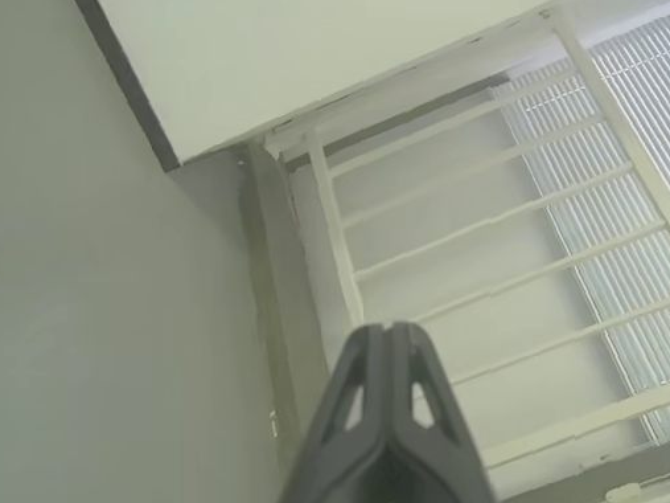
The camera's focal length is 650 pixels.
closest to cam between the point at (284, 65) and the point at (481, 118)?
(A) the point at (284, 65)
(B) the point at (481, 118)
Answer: (A) the point at (284, 65)
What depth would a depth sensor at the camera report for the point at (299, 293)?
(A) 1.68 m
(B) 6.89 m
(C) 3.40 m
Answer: (A) 1.68 m
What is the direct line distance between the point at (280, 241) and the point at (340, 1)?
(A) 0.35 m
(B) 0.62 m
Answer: (B) 0.62 m
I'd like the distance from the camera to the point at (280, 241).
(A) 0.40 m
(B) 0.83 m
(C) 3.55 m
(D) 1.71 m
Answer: (D) 1.71 m
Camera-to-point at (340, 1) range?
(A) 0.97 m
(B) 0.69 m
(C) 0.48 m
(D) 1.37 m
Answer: (D) 1.37 m
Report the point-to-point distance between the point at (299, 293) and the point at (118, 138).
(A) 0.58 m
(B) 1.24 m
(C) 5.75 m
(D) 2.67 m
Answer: (A) 0.58 m
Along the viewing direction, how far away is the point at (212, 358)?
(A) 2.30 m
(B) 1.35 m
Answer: (B) 1.35 m
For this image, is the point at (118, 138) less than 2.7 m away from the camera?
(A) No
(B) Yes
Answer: (B) Yes
